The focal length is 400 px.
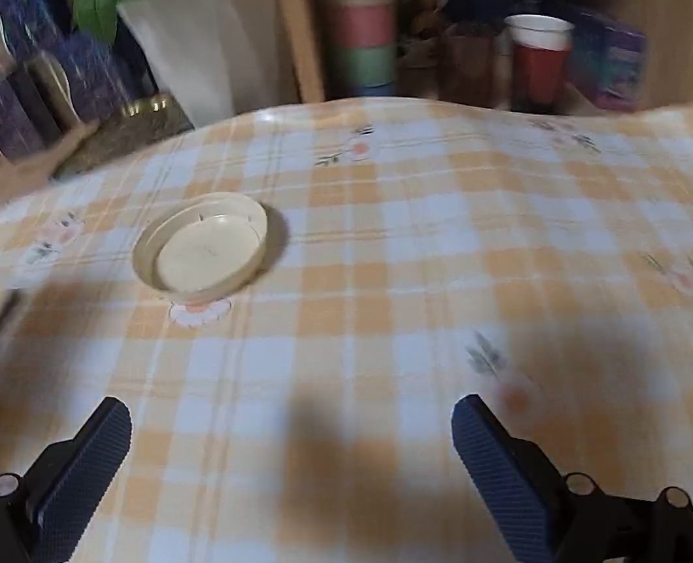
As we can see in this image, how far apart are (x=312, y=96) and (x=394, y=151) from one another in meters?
0.10

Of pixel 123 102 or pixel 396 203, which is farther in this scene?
pixel 123 102

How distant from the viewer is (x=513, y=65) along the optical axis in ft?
1.17

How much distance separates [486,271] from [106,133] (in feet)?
1.82

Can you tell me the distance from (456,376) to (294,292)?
0.324 feet

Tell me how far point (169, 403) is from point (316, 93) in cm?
28.1

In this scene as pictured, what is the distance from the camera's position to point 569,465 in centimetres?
14.4

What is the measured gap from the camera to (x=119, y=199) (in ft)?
1.02

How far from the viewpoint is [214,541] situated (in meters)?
0.14

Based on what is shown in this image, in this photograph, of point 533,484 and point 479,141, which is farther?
point 479,141

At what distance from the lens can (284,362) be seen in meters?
0.20

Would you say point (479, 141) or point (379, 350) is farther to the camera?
point (479, 141)

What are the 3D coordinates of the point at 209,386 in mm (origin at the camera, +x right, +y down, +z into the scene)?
(-67, 52, 187)

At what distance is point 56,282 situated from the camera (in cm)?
24.9

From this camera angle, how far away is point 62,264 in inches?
10.33

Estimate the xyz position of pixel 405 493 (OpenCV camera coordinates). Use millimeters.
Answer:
(26, 86, 148)

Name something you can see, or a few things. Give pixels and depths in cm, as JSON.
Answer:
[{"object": "red cup", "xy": [538, 61], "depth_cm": 33.1}]

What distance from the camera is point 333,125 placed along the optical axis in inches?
13.33
